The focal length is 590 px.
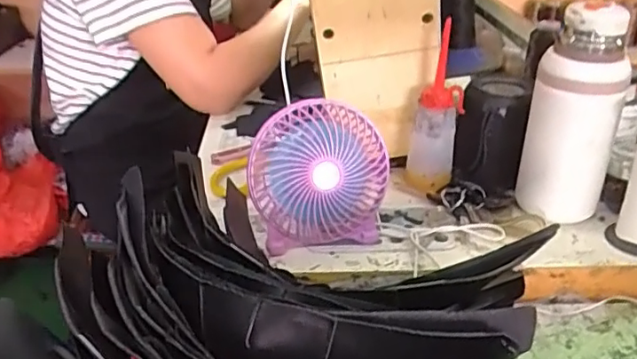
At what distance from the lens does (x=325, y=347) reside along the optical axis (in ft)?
1.142

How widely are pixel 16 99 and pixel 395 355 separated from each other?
167.5 cm

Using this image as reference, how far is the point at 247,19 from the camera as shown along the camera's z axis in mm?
1195

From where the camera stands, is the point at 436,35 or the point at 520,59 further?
the point at 520,59

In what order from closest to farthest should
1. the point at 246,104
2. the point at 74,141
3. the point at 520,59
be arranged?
1. the point at 520,59
2. the point at 246,104
3. the point at 74,141

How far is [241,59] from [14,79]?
1.129 m

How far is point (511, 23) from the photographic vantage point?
1.156 m

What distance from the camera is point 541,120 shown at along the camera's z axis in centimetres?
58.3

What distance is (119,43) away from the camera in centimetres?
87.8

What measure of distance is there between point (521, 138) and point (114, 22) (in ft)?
1.946

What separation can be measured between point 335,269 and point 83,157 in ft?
1.902

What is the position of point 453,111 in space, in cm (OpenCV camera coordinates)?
(14.5, -7.3, 63.8)

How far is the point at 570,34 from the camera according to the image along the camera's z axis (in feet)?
1.810

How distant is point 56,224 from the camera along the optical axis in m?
1.774

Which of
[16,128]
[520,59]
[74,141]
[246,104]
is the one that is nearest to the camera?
[520,59]

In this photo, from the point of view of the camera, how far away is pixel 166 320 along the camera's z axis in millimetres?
393

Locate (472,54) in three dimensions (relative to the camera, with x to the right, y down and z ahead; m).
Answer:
(0.179, -0.145, 0.691)

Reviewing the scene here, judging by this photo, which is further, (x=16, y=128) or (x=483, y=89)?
(x=16, y=128)

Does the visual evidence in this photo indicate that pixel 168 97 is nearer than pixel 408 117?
No

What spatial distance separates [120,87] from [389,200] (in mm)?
512

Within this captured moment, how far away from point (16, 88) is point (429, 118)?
4.786 ft

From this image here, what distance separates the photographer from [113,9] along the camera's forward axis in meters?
0.859

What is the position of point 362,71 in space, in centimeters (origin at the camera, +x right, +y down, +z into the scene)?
(4.9, -12.1, 66.7)
